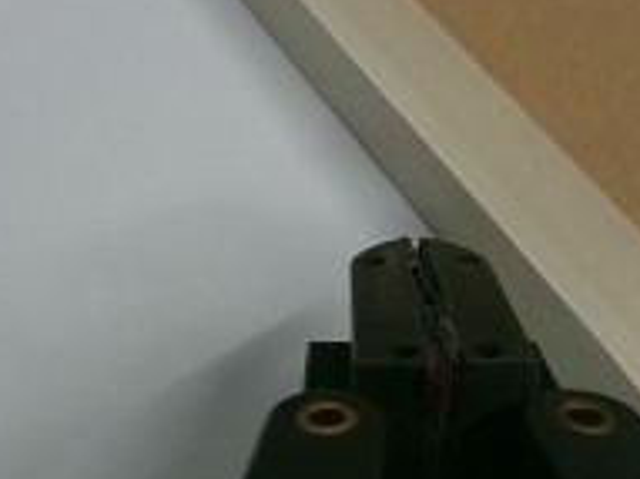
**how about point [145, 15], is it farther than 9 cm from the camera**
Yes

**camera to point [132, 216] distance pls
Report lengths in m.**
0.152 m

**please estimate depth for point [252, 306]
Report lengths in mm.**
142 mm

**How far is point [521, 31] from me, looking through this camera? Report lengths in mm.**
192 mm

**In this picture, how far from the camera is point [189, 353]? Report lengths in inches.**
5.3 in

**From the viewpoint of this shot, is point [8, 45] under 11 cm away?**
No

